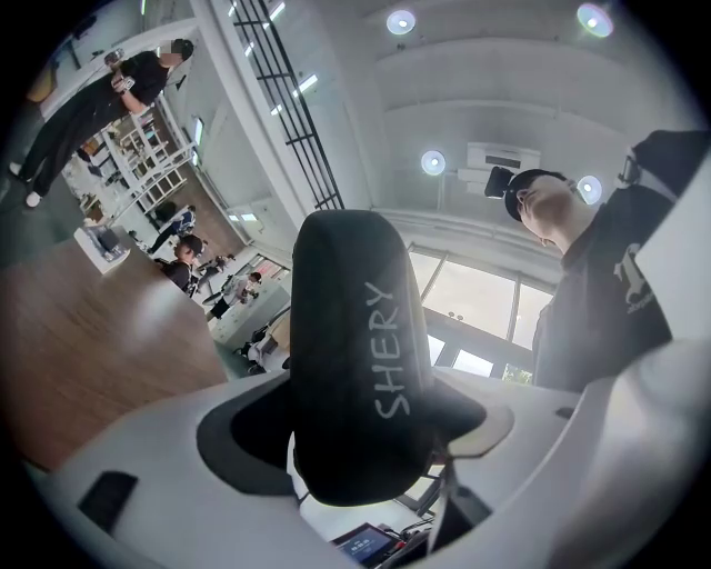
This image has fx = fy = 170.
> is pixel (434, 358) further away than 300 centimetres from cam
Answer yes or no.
No
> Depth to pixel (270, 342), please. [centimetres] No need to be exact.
267 centimetres or so.
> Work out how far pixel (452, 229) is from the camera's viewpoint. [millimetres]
Its depth is about 3442 millimetres.
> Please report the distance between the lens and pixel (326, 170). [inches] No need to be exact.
That's 119 inches.
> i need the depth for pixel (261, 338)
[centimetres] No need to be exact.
The camera is 273 centimetres from pixel (261, 338).
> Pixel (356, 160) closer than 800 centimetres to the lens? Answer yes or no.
Yes
